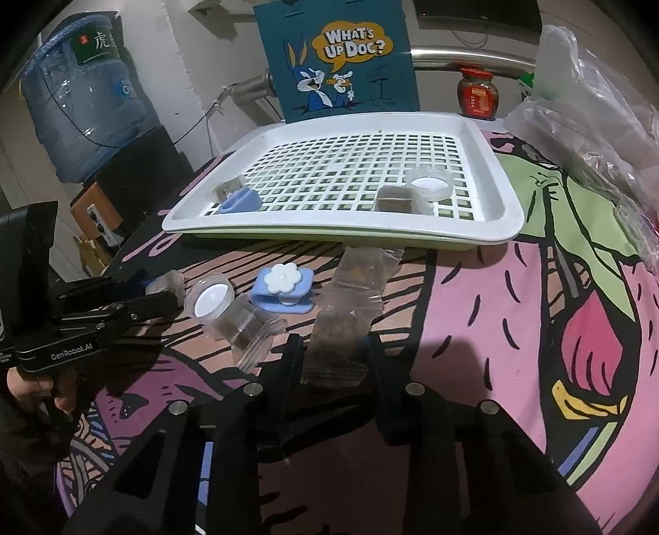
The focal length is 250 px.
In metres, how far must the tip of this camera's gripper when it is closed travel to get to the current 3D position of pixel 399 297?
0.05

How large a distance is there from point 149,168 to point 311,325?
0.53 metres

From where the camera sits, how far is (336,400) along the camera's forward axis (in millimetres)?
114

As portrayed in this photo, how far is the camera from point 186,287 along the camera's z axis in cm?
19.7

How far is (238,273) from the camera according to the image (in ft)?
0.63

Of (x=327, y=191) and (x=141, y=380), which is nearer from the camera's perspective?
(x=141, y=380)

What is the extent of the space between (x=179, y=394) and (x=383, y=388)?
0.13 meters

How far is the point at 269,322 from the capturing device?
144 mm

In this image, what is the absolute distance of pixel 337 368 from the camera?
0.398 ft

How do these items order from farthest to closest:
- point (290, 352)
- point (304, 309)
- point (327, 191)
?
1. point (327, 191)
2. point (304, 309)
3. point (290, 352)

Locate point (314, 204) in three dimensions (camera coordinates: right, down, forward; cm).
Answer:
(-1.5, -6.1, 21.0)

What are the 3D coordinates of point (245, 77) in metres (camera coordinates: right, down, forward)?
(-0.234, -0.543, 0.505)

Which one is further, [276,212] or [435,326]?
[276,212]

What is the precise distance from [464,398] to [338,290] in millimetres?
88

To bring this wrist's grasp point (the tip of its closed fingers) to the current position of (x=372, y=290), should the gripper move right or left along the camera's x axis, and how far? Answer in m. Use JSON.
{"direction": "right", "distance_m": 0.022}

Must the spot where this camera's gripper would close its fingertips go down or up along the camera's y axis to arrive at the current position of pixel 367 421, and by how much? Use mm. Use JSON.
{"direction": "down", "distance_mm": 32}

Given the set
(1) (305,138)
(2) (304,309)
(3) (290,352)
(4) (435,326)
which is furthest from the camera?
(1) (305,138)

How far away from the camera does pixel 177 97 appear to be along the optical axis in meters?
0.39

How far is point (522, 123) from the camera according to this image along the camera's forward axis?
0.23 meters

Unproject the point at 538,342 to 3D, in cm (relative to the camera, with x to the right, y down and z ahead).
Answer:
(11.5, 3.7, 10.2)

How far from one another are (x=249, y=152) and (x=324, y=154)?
12.3cm

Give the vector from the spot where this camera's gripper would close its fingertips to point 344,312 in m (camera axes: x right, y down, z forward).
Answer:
(0.006, -0.017, 0.003)

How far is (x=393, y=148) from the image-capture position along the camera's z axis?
259 mm

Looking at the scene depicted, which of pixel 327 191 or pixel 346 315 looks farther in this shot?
pixel 327 191

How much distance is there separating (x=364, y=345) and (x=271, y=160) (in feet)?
0.94

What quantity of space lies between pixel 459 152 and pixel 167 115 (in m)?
0.64

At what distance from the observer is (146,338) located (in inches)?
6.63
